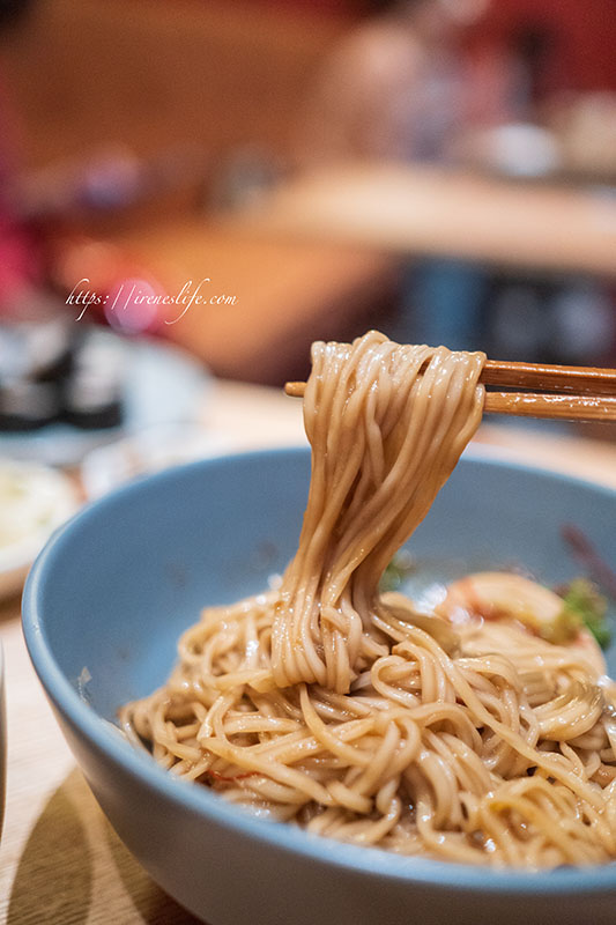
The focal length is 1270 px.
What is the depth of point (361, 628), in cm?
37.9
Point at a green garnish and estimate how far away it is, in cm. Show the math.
Location: (587, 608)
Edge pixels: (571, 582), (608, 644)
Apparent span = sqrt((608 - 571)**2 + (644 - 582)**2) = 72 px
True span ~ 2.4 cm
Depth = focal length * true span / apparent span = 1270 * 2.4 / 72 = 42.3 cm
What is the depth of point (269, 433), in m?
0.55
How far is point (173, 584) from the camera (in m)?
0.42
